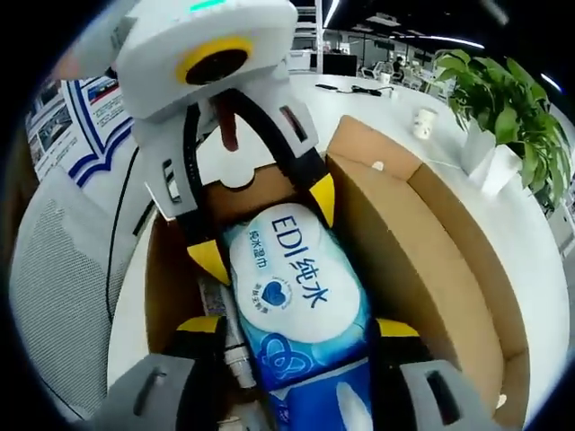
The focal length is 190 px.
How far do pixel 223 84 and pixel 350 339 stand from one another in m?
0.155

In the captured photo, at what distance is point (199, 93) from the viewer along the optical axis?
2.43 inches

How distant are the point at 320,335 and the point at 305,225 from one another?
0.254 feet

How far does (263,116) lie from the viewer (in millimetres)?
95

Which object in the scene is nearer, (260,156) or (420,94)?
(260,156)

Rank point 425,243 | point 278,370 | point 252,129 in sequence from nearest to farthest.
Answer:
1. point 278,370
2. point 425,243
3. point 252,129

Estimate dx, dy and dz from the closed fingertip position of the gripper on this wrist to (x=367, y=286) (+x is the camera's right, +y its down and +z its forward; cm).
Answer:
(4.2, -1.4, 0.2)

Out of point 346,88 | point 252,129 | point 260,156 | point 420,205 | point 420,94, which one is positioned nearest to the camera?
point 420,205

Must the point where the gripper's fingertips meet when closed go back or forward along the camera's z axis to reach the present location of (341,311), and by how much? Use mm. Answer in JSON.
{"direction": "back", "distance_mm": 27}

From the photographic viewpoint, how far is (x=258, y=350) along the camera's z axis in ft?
0.321

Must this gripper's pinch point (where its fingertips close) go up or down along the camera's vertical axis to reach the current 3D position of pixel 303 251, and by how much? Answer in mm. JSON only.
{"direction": "up", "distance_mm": 42}

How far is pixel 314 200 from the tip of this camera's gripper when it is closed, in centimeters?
7.8

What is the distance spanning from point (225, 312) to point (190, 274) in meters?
0.057

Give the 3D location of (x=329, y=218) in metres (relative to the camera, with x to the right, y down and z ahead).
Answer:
(0.025, -0.010, 0.146)

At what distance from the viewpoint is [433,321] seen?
0.073 m

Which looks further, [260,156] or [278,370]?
[260,156]

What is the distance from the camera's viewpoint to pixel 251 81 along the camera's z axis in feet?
0.250

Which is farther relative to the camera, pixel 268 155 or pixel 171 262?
pixel 268 155

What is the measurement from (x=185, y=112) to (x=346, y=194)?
12.0cm

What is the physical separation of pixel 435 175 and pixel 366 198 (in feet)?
0.504

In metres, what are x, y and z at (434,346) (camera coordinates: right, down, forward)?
(0.076, 0.063, 0.069)

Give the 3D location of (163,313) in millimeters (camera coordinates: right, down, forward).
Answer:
(-95, 59, 102)

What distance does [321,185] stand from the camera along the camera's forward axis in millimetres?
128

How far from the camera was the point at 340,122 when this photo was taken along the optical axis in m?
0.135

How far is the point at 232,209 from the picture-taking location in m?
0.155

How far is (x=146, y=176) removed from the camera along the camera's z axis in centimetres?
7.8

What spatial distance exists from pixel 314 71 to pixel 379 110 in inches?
57.23
